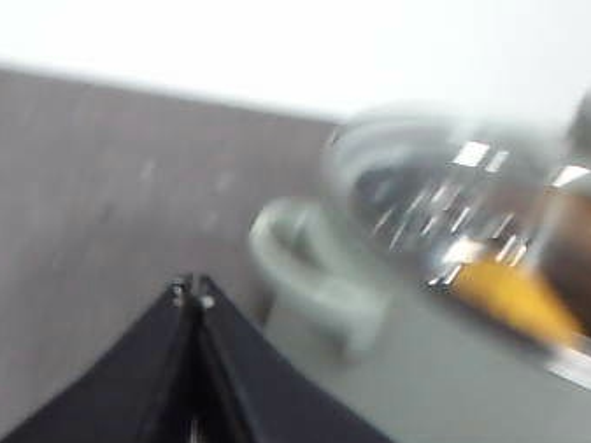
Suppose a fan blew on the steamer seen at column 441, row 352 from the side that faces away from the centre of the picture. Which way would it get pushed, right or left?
Left
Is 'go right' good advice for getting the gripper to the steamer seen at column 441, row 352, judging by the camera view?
Yes
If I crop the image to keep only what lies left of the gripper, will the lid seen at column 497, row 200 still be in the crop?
No
